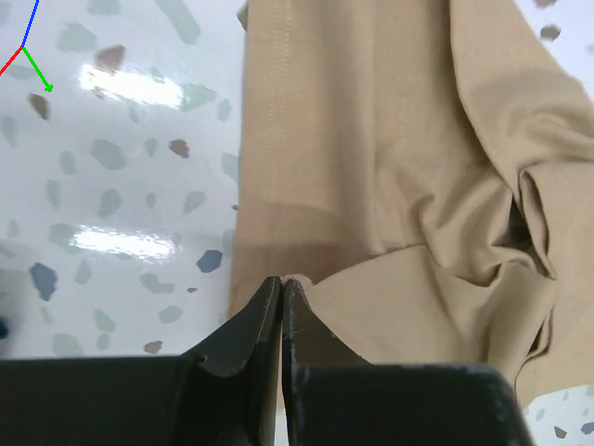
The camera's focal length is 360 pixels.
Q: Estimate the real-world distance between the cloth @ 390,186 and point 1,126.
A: 20.7 cm
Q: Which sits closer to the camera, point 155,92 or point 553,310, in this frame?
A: Point 155,92
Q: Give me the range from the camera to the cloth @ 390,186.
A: 22.1 cm
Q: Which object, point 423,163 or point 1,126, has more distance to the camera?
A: Point 423,163
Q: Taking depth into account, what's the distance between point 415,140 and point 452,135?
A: 2.5 cm
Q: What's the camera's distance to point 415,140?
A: 21.7 cm
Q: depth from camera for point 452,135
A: 22.1 cm
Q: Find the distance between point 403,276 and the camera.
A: 23.3 cm
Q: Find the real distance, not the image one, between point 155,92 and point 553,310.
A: 28.6 cm
